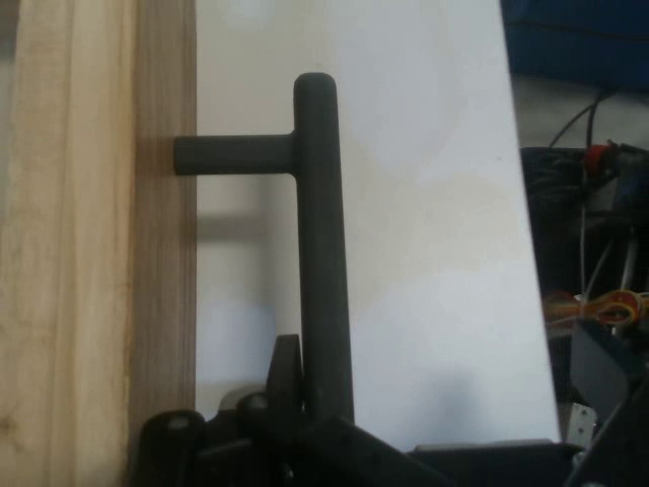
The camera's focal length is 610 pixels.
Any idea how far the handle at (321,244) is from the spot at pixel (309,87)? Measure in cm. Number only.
4.8
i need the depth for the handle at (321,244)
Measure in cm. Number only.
16.7
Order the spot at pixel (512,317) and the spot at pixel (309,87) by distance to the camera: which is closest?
spot at pixel (309,87)
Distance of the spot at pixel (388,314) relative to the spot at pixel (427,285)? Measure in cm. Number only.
2.2
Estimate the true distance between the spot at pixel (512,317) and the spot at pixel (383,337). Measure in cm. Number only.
5.8
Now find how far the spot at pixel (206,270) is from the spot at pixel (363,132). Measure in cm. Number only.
9.7
